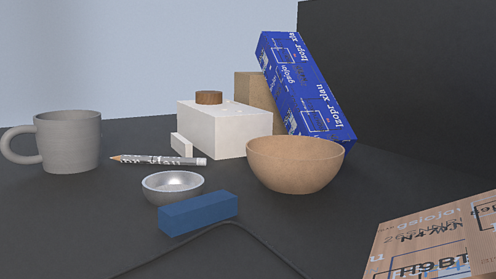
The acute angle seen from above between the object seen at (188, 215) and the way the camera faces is 48°.
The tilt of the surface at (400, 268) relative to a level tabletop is 31°.
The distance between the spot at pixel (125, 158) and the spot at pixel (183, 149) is 7 centimeters.
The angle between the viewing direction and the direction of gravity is 76°.
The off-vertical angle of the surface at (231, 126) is 0°.
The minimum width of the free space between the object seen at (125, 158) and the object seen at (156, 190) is 7 centimeters.
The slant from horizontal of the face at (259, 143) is 84°.
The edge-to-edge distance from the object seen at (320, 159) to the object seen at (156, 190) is 5 centimeters.
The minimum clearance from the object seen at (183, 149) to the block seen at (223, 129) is 2 centimeters.
